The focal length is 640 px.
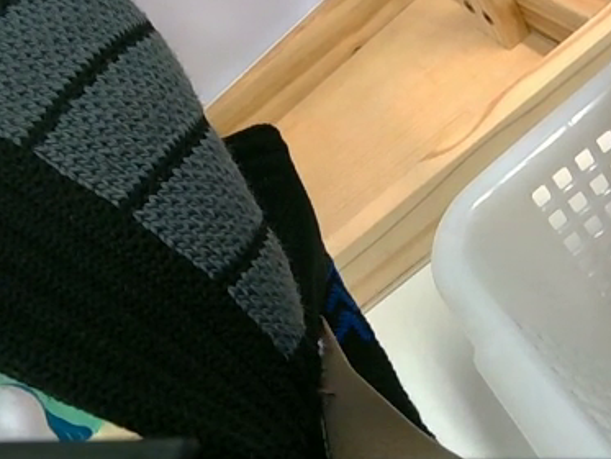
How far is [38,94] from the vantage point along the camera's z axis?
0.07m

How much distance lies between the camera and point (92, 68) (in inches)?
2.84

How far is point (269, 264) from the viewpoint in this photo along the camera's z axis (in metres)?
0.08

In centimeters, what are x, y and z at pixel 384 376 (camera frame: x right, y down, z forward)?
(1.4, 2.6, 11.1)

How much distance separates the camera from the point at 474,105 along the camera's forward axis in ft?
1.38

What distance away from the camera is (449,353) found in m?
0.34

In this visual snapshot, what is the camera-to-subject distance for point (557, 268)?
258 millimetres

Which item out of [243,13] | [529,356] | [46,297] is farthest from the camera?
[243,13]

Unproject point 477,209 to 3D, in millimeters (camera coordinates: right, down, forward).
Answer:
(65, -8, 244)

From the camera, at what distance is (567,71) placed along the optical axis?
33.1 centimetres

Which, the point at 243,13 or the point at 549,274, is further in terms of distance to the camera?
the point at 243,13

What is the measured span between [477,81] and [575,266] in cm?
20.3

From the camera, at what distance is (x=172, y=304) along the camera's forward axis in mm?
71

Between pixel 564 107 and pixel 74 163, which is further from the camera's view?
pixel 564 107

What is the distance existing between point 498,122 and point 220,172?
0.936 ft

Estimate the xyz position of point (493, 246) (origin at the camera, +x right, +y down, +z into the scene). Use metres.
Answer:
(0.071, 0.007, 0.243)

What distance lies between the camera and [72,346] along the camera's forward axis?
0.07 metres

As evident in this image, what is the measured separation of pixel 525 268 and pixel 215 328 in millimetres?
200

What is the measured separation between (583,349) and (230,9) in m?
0.50

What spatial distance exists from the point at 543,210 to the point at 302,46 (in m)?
0.32

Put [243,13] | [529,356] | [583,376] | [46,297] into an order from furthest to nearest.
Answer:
[243,13] → [583,376] → [529,356] → [46,297]

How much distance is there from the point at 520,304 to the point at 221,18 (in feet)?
1.62

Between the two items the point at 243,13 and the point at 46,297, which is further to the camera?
the point at 243,13
